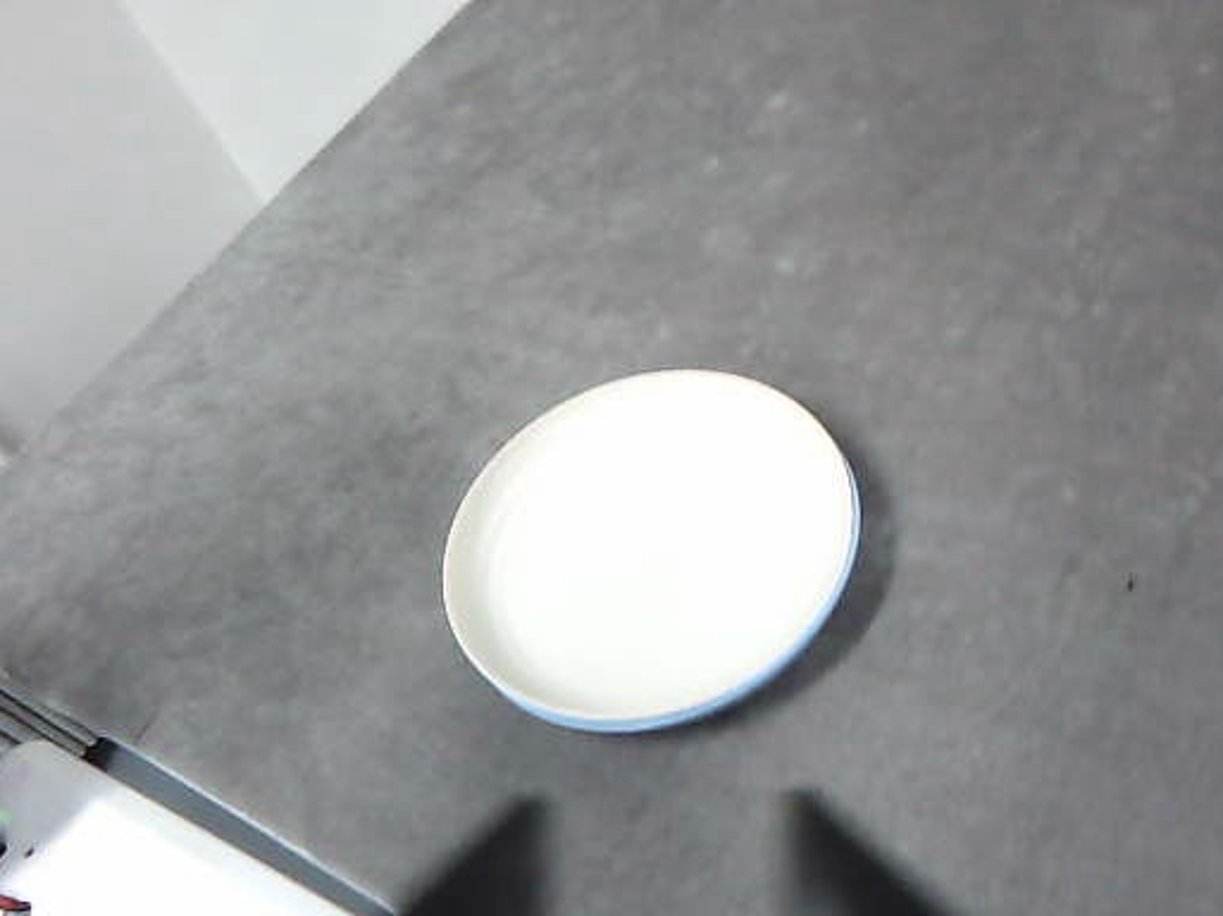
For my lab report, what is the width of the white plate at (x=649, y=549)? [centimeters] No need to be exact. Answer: roughly 20 centimeters
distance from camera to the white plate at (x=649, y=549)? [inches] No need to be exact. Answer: roughly 21 inches
